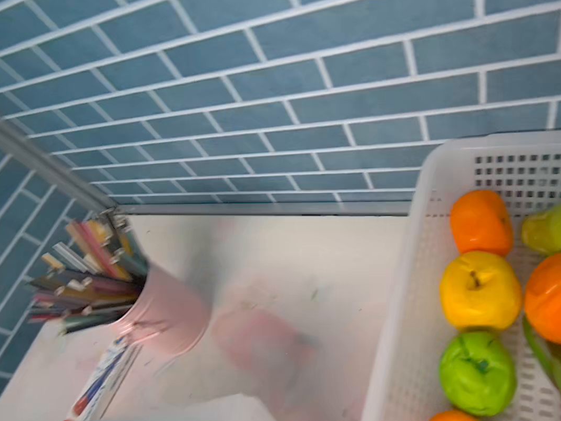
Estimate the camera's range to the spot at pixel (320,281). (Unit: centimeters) 47.3
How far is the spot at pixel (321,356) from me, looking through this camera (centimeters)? 41.2
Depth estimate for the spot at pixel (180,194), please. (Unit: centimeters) 73.1
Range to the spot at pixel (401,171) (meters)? 0.456
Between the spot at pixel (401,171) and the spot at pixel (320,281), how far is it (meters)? 0.175
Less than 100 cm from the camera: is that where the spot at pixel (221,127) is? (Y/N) Y
